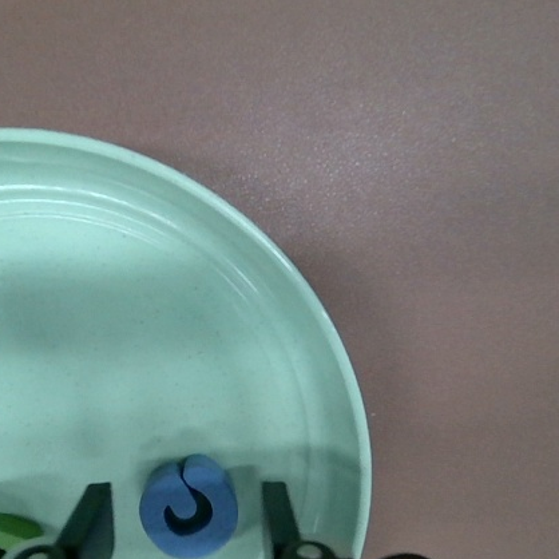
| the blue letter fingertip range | 0.2 centimeters. |
